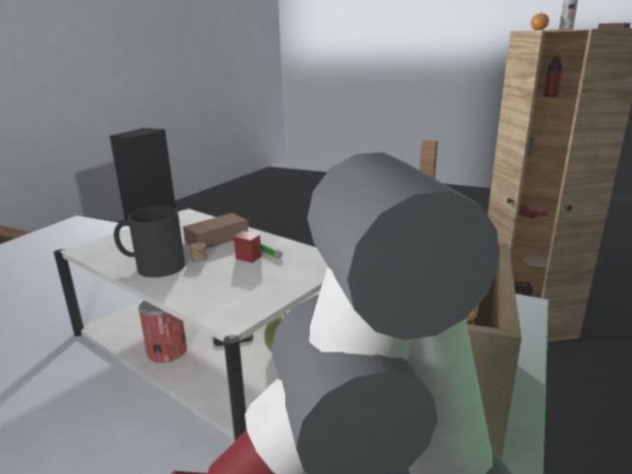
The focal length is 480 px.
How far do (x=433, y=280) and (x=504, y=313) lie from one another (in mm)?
436

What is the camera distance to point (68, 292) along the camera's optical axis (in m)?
0.956

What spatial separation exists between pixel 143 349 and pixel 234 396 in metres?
0.339

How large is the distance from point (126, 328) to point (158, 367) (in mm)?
171

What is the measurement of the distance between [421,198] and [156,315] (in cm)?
69.2

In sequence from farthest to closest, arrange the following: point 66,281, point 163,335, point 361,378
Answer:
1. point 66,281
2. point 163,335
3. point 361,378

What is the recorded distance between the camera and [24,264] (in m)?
1.330

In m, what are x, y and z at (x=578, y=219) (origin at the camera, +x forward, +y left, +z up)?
(2.184, -1.199, 0.079)

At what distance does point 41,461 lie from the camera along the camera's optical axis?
0.698 meters

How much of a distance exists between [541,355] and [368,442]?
715 millimetres

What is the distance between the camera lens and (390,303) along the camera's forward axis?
11.19 inches

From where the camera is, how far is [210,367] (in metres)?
0.872

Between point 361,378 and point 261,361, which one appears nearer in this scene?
point 361,378

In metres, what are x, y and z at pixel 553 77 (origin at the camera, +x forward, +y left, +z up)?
(2.227, -1.107, 0.746)

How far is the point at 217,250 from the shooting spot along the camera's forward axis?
91.9cm

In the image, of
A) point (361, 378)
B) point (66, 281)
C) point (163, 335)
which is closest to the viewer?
point (361, 378)

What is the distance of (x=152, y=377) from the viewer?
85.0 cm

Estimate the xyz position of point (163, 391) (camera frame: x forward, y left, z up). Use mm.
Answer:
(833, 265, -268)

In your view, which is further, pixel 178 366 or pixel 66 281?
pixel 66 281

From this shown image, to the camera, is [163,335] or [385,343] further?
[163,335]

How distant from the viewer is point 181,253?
2.758ft

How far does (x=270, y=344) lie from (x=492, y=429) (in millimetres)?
394

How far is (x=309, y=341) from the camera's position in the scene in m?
0.338
